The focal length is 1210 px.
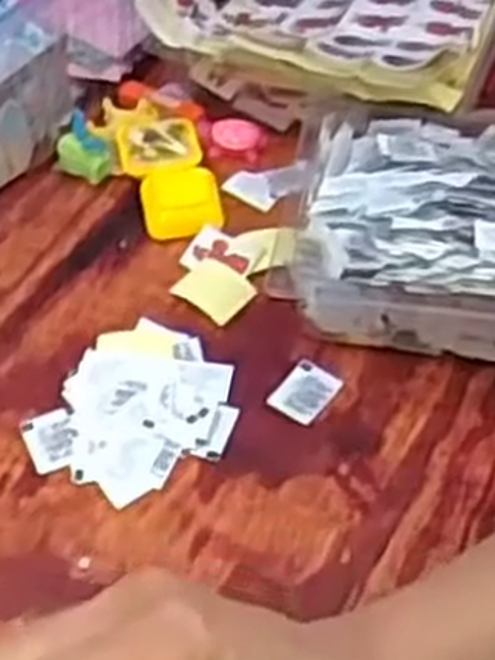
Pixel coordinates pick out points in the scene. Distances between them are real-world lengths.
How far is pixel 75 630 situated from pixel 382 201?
1.089 feet

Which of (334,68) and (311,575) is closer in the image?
(311,575)

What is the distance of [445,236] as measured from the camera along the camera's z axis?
57.9 centimetres

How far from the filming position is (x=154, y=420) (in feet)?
1.94

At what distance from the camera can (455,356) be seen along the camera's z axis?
2.008ft

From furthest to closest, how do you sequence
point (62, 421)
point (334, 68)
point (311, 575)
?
point (334, 68)
point (62, 421)
point (311, 575)

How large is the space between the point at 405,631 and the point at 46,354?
0.31 meters

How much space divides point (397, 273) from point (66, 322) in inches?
7.20

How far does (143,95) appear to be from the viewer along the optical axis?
2.441ft

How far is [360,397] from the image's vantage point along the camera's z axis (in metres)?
0.60

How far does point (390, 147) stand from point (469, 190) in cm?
7.0

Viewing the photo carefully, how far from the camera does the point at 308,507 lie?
0.56 m

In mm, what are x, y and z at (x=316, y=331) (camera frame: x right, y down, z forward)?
(35, 0, 623)

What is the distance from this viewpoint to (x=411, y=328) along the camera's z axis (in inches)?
23.80

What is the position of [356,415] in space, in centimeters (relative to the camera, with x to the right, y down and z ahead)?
(5.2, 4.1, 59.3)

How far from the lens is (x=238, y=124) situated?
71.3cm

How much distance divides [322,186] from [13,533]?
0.24 meters

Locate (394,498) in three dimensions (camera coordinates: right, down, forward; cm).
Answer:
(6.6, 7.5, 56.2)

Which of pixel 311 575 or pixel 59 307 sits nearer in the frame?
pixel 311 575

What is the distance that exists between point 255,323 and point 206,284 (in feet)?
0.13

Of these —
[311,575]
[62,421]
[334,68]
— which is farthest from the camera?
[334,68]

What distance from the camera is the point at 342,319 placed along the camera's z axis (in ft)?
2.00
